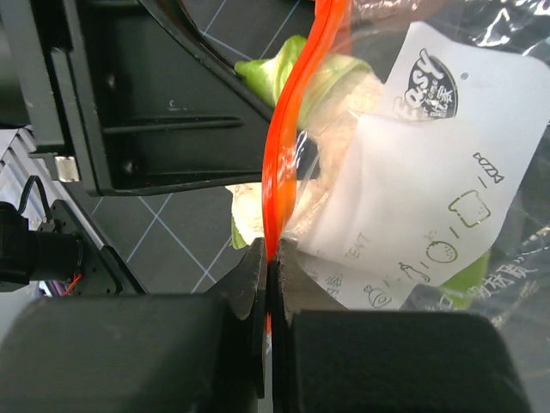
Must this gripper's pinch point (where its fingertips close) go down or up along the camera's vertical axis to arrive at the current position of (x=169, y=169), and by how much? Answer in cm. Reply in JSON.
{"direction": "up", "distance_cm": 3.2}

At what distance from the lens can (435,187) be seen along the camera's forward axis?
0.115 meters

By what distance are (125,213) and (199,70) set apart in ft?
1.209

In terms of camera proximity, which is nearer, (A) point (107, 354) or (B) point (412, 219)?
(A) point (107, 354)

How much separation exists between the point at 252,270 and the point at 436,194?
0.068m

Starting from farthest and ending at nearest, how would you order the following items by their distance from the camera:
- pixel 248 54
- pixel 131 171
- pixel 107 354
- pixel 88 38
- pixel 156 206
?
pixel 156 206 > pixel 248 54 > pixel 131 171 > pixel 88 38 > pixel 107 354

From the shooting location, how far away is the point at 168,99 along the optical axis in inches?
4.71

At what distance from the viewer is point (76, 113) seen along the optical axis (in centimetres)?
10.8

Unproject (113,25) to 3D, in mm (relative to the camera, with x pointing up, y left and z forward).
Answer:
(59, 53, 108)

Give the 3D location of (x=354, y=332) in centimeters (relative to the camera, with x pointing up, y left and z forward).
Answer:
(-1.2, -0.8, 3.2)

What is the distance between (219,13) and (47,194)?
37.7cm

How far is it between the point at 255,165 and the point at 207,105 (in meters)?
0.029

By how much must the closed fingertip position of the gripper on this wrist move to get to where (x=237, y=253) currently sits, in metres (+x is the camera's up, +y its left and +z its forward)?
(-0.031, 0.037, 0.198)

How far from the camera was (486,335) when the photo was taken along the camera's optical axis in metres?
0.033

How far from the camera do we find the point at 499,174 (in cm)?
11.5

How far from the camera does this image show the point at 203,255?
368 mm

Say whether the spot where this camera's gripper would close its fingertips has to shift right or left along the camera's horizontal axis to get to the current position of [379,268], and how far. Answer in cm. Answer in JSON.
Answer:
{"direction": "right", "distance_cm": 4.1}

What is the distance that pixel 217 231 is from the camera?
36.4cm

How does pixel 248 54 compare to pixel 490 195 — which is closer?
pixel 490 195

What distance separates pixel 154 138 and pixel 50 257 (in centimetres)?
37.3

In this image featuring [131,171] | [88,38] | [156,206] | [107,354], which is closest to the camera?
[107,354]

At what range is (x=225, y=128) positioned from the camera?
126 mm

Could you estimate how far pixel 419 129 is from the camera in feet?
0.378

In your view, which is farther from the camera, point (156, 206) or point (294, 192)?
point (156, 206)

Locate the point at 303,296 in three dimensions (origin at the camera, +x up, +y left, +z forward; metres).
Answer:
(-0.022, -0.007, 0.084)

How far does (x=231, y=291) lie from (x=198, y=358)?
0.178ft

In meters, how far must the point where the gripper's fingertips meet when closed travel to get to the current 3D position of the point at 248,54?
0.305
